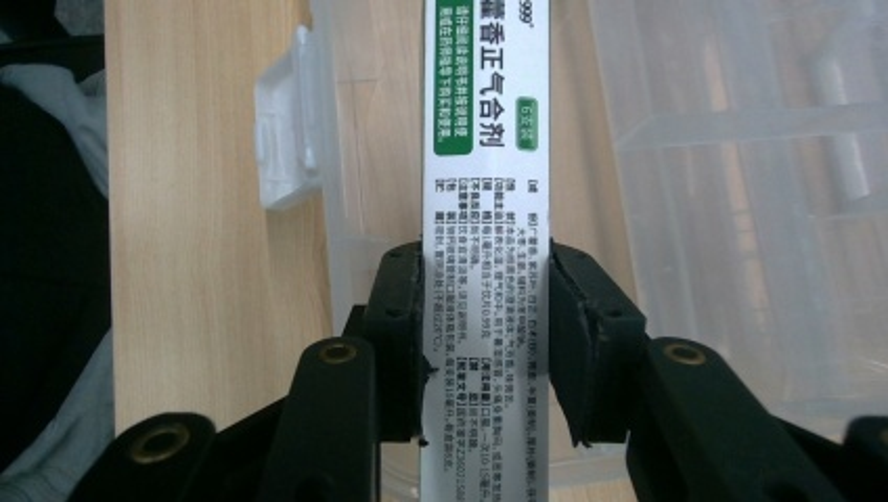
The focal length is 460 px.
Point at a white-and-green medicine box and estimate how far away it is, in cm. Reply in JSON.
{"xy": [482, 210], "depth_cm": 9.7}
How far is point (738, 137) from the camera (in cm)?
30.5
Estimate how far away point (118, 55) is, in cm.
27.7
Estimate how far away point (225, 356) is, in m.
0.257
